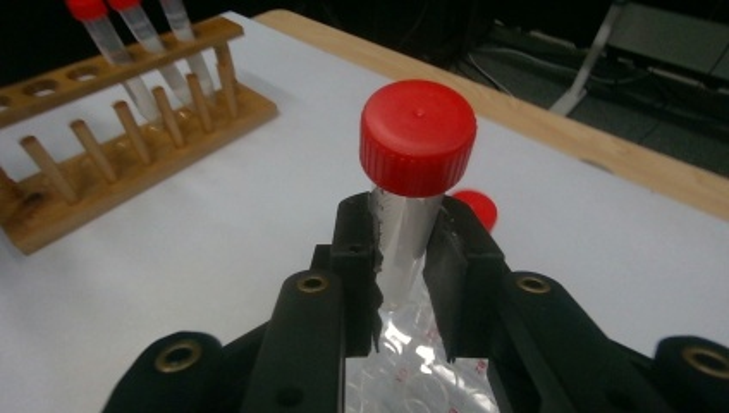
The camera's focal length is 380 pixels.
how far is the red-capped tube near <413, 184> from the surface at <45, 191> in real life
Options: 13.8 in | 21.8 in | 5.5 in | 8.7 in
13.8 in
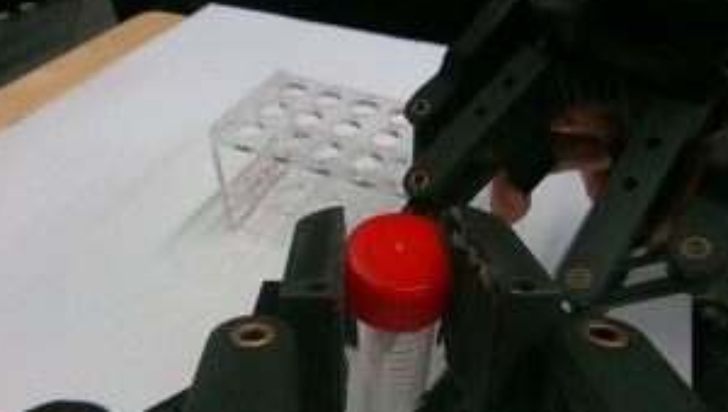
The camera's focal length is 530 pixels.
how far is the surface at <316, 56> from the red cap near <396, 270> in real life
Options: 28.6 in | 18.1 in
18.1 in
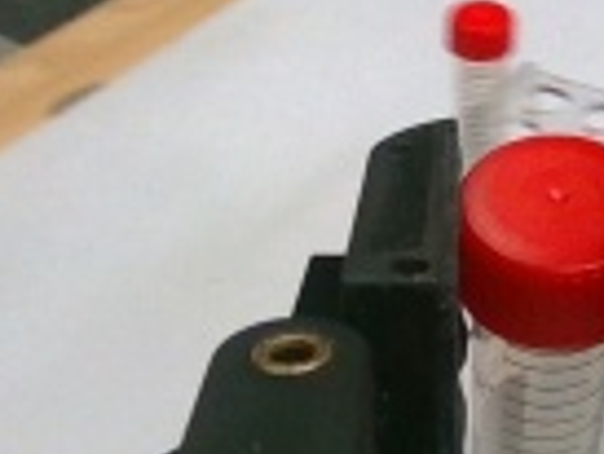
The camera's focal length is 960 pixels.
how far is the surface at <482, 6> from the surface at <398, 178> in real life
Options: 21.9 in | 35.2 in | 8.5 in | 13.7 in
8.5 in
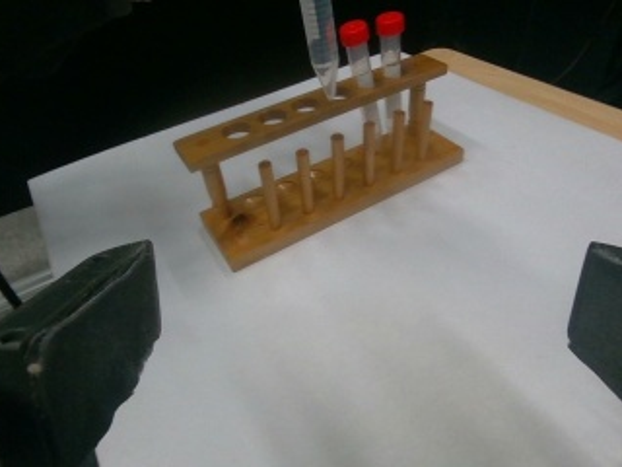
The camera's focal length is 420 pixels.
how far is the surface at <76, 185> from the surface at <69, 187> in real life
0.3 in
